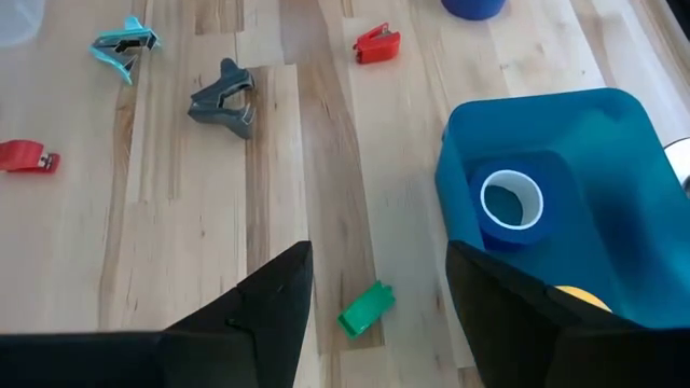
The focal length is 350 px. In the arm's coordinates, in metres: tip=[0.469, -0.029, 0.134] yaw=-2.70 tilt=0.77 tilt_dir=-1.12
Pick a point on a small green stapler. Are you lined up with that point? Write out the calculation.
Small green stapler: pixel (367, 308)
Going straight down, the gripper lands at: (370, 301)
Error right in the picture: about -0.002 m
Error up in the picture: about -0.005 m
Picture right, in the arm's axes = (cos(yaw), sin(yaw)) = (cos(-2.70), sin(-2.70)) = (-0.904, -0.427)
Picture up, in the arm's axes = (-sin(yaw), cos(yaw)) = (0.427, -0.904)
Move = error right * picture right + error up * picture up = -0.002 * (-0.904, -0.427) + (-0.005) * (0.427, -0.904) = (0.000, 0.005) m
New position = tip + move = (0.469, -0.029) + (0.000, 0.005) = (0.469, -0.024) m
Distance to move = sqrt(0.000^2 + 0.005^2) = 0.005 m
Lined up (within 0.02 m)? 0.005 < 0.02, so yes
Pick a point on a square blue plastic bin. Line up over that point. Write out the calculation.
Square blue plastic bin: pixel (598, 140)
Going straight down, the gripper lands at: (370, 301)
Error right in the picture: about 0.164 m
Error up in the picture: about 0.108 m
Picture right, in the arm's axes = (cos(yaw), sin(yaw)) = (cos(-2.70), sin(-2.70)) = (-0.904, -0.427)
Picture up, in the arm's axes = (-sin(yaw), cos(yaw)) = (0.427, -0.904)
Move = error right * picture right + error up * picture up = 0.164 * (-0.904, -0.427) + 0.108 * (0.427, -0.904) = (-0.102, -0.168) m
New position = tip + move = (0.469, -0.029) + (-0.102, -0.168) = (0.367, -0.197) m
Distance to move = sqrt((-0.102)^2 + (-0.168)^2) = 0.197 m
Lined up before the move (within 0.02 m)? 0.197 >= 0.02, so no
